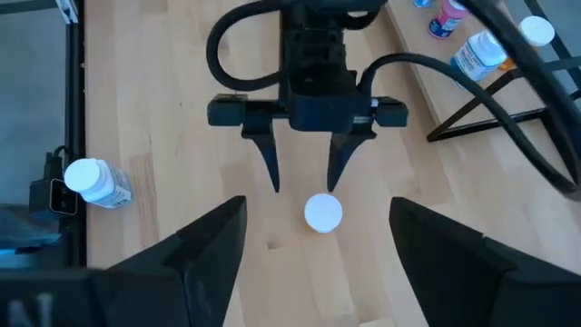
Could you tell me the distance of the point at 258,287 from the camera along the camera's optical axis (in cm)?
38.3

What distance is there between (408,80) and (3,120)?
86.0 centimetres

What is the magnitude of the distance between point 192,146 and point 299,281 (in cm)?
24.7

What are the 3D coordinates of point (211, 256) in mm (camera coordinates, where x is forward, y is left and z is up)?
(71, 19, -23)

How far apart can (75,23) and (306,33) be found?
0.481 m

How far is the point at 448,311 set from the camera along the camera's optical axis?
0.074 meters

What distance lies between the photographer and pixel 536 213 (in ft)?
1.427

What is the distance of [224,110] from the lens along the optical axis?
250mm

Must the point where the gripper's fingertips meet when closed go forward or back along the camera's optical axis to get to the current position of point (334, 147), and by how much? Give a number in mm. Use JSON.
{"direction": "forward", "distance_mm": 192}

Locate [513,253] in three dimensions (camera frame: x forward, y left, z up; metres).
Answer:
(0.065, -0.050, -0.020)

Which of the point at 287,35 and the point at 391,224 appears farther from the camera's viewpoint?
the point at 287,35

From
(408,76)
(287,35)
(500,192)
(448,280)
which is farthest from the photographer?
(408,76)

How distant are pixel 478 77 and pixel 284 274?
1.286ft

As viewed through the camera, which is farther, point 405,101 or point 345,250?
point 405,101

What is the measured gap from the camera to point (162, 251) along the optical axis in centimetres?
6.5

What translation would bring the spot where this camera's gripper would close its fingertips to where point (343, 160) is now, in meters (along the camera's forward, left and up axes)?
(0.185, -0.044, 0.021)

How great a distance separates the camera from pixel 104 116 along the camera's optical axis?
0.450m

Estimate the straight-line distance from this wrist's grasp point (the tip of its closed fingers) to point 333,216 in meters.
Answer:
0.260

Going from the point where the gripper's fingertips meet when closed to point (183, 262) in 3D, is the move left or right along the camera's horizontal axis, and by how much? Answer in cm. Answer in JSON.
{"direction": "left", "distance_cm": 3.2}

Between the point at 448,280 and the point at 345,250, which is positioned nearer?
the point at 448,280

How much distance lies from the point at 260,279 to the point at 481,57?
419 millimetres

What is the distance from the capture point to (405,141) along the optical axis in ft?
1.515

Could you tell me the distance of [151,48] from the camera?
49.3cm

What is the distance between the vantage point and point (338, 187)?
1.422 ft

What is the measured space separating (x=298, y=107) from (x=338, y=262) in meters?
0.263

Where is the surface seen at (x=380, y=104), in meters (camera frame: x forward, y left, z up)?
(0.266, -0.083, 0.053)

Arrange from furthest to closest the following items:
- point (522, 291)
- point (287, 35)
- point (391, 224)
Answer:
point (287, 35)
point (391, 224)
point (522, 291)
